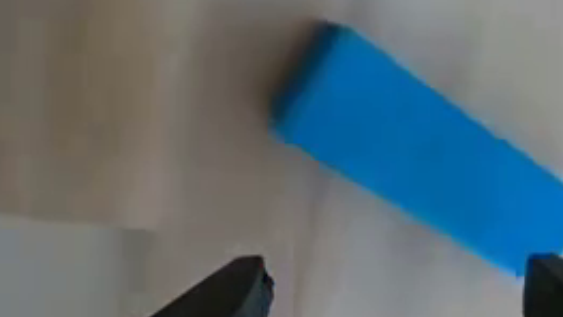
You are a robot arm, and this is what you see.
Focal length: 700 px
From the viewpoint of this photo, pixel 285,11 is 5.8 inches away.
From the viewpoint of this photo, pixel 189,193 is 6.1 inches away.
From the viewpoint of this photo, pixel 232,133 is 6.0 inches away.
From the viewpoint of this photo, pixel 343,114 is 5.6 inches away.
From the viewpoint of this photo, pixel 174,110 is 5.8 inches away.
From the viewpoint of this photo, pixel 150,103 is 5.8 inches away.
